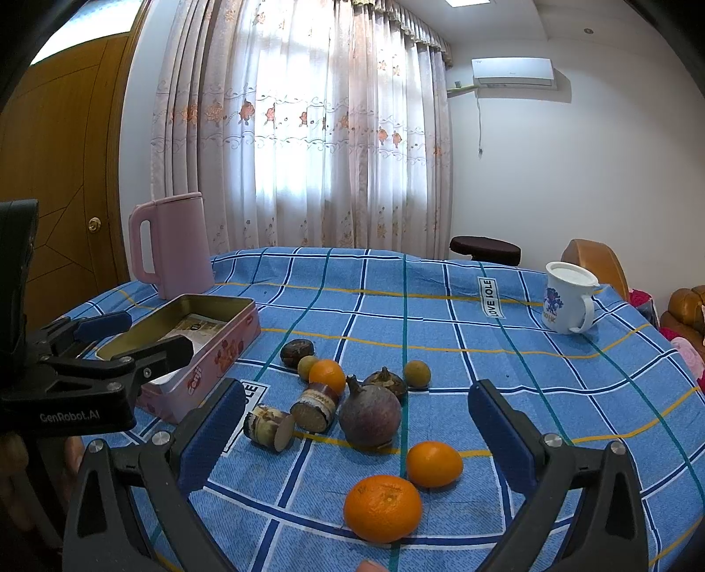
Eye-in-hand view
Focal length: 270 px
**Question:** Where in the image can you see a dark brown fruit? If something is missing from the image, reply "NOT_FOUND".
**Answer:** (298, 352)

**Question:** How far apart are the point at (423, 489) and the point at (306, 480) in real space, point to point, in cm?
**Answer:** approx. 8.3 cm

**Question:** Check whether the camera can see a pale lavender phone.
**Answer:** no

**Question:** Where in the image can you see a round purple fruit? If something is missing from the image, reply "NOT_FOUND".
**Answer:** (370, 418)

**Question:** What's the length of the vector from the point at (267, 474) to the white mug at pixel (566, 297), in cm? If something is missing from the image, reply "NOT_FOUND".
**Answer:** approx. 44.0 cm

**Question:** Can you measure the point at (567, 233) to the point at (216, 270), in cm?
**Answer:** approx. 253.8 cm

